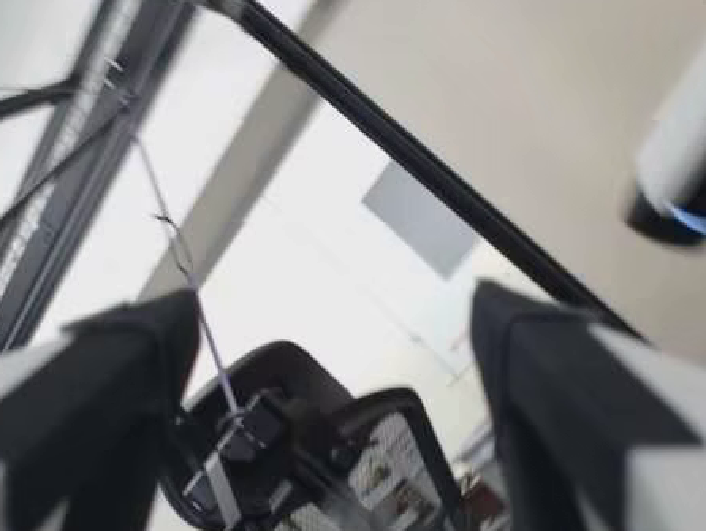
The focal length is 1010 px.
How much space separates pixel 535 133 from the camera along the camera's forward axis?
5.225 ft

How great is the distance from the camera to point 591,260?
64.22 inches

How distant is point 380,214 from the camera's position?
1.867 m

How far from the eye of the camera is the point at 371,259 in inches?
75.09

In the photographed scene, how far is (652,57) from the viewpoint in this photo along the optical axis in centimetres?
148.6

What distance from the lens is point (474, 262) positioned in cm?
182.7

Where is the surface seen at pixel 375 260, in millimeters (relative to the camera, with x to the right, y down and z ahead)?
(43, -9, 1904)

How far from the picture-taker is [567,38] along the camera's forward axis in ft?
4.991

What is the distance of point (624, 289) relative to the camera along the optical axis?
5.344 ft

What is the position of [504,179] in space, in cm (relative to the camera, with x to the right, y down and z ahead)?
(24.1, -13.6, 163.7)

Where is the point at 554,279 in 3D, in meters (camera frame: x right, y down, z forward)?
(0.178, 0.013, 0.904)

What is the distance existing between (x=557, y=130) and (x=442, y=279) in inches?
15.53

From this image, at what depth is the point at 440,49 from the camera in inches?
63.12

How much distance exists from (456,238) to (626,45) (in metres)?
0.473
